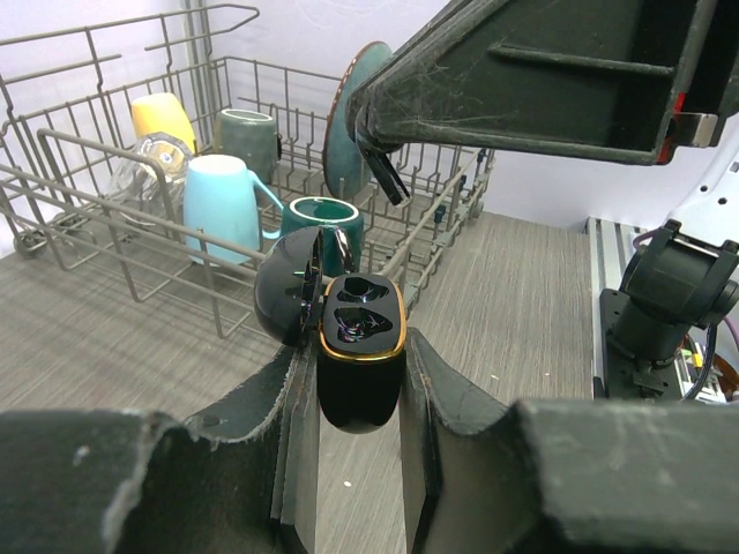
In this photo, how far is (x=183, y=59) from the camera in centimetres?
73.7

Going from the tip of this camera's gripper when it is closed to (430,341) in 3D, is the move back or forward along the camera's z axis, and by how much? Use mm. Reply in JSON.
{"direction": "forward", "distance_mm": 345}

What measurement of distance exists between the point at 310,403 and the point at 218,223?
0.41 m

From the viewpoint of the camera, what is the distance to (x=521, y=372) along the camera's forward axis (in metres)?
0.47

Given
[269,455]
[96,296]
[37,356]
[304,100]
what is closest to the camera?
[269,455]

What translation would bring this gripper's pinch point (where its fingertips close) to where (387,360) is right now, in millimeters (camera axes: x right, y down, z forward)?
(7, 1, -39)

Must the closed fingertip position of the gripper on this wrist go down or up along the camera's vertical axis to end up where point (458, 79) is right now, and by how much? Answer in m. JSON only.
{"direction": "up", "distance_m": 0.069}

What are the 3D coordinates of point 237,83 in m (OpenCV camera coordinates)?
(-0.241, -0.354, 0.815)

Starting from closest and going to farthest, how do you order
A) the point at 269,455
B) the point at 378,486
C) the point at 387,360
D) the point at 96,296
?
the point at 269,455 → the point at 387,360 → the point at 378,486 → the point at 96,296

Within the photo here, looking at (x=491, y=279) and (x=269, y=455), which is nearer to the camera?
(x=269, y=455)

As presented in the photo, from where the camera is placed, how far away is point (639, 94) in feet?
0.40

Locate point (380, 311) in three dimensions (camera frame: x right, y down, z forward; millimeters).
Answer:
(3, 8, 122)

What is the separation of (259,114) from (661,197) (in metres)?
0.62

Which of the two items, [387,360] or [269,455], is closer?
[269,455]

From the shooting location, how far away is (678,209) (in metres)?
0.40

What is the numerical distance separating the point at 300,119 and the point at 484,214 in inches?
14.32

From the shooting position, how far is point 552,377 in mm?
463

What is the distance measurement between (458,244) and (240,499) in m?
0.62

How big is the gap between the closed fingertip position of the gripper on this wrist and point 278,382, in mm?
57

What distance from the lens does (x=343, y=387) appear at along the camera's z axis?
114 millimetres

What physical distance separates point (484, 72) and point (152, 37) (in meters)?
0.72

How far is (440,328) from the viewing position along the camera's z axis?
511mm

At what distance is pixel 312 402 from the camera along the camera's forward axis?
0.342ft

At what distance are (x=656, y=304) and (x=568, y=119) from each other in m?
0.37

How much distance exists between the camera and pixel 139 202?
0.54 m

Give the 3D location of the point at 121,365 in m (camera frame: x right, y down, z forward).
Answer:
(-0.239, 0.082, 0.433)

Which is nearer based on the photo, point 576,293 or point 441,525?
point 441,525
